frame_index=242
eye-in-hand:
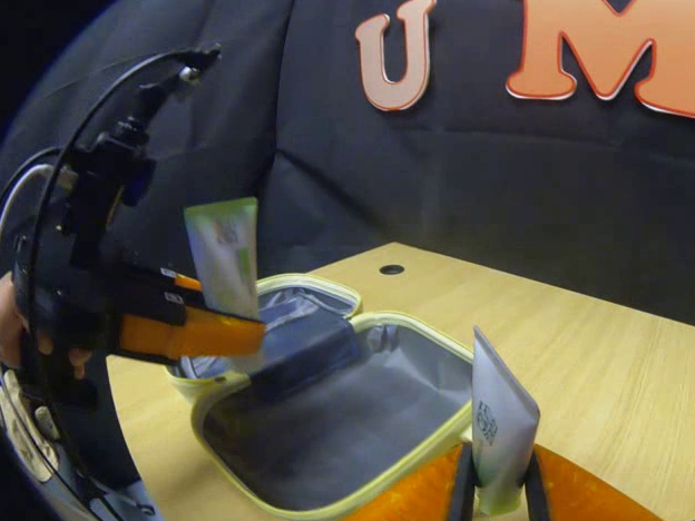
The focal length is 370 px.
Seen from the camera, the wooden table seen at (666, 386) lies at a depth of 281 mm.
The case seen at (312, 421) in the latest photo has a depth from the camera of 343 mm.
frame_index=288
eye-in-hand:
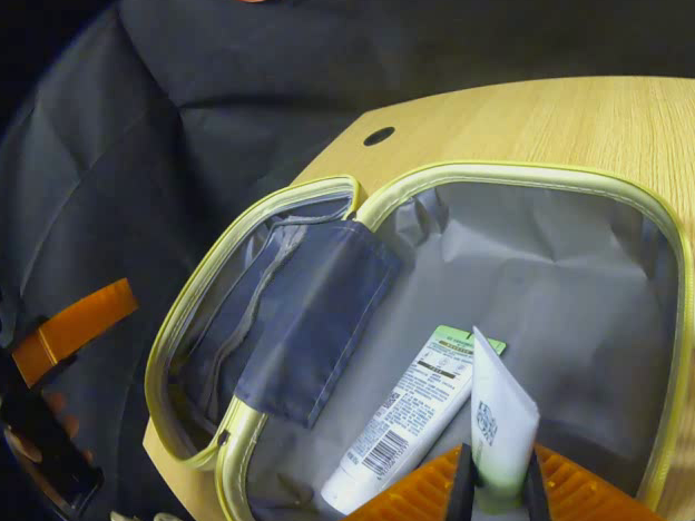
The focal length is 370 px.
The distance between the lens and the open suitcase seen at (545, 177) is 199 mm.
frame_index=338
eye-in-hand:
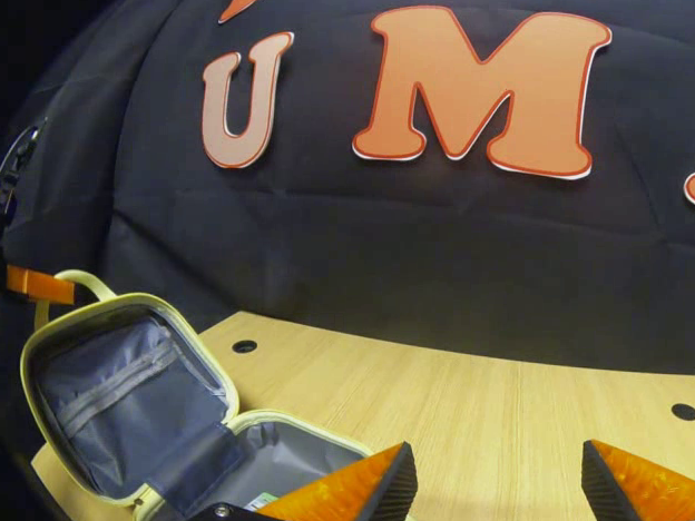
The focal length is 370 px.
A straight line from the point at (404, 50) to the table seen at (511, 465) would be 679 mm long.
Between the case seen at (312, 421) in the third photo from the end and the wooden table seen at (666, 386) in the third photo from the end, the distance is 414 mm.
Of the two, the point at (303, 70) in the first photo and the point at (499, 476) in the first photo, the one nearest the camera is the point at (499, 476) in the first photo.
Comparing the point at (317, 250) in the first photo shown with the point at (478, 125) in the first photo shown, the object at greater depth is the point at (317, 250) in the first photo shown.
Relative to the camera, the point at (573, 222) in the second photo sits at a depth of 198 mm.
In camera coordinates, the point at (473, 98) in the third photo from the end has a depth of 573 mm.
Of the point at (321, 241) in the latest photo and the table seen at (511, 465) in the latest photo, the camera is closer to the table seen at (511, 465) in the latest photo.
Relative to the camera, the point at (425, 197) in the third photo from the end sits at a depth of 757 mm.
